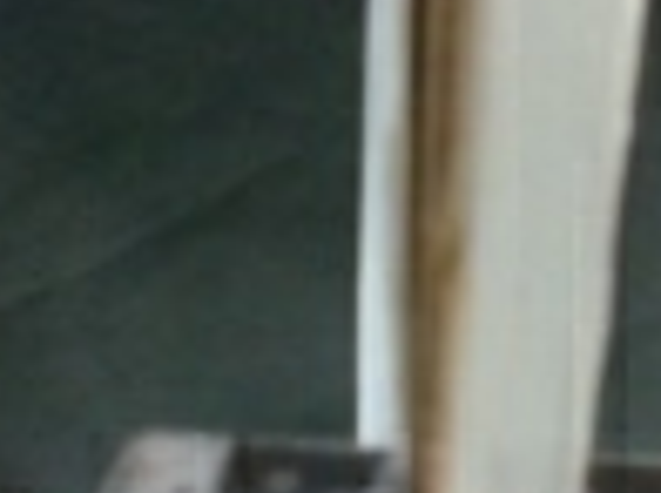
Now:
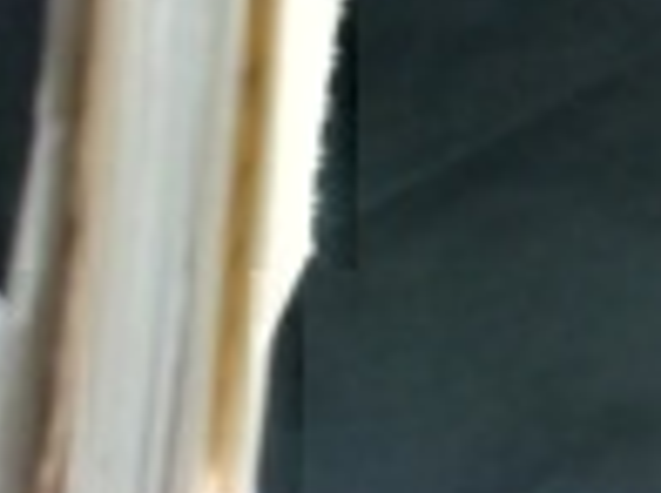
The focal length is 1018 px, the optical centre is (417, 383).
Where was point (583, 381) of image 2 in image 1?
[286, 394]
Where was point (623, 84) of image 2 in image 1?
[292, 162]
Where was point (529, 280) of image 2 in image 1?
[239, 311]
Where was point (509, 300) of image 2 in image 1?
[225, 328]
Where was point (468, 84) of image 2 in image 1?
[183, 159]
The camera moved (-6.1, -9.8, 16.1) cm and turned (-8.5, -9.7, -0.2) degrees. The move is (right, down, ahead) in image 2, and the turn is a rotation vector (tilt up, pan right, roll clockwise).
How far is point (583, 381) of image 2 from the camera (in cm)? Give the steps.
Same point in image 1: (286, 394)
Lens distortion: small
With the camera's turn undone = (286, 394) rotated by (8.5, 9.7, 0.2) degrees = (459, 242)
Parallax in y = 242 − 381 = -139 px
Pixels from centre = 242 − 383 = -141 px
Depth = (focal length × move down − pixels from centre × move ahead) ÷ parallax = (1018 × (-9.8) − (-141) × 16.1) ÷ (-139) = (-9976.4 − (-2270.1)) ÷ (-139) = -7706.3 ÷ (-139) = 55.4 cm
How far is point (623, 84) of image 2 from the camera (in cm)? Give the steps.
Same point in image 1: (292, 162)
Lens distortion: small
With the camera's turn undone = (292, 162) rotated by (8.5, 9.7, 0.2) degrees = (465, -1)
Parallax in x = 465 − 623 = -158 px
Pixels from centre = 465 − 417 = 48 px
Depth = (focal length × move right − pixels from centre × move ahead) ÷ parallax = (1018 × (-6.1) − 48 × 16.1) ÷ (-158) = (-6209.8 − 772.8) ÷ (-158) = -6982.6 ÷ (-158) = 44.2 cm
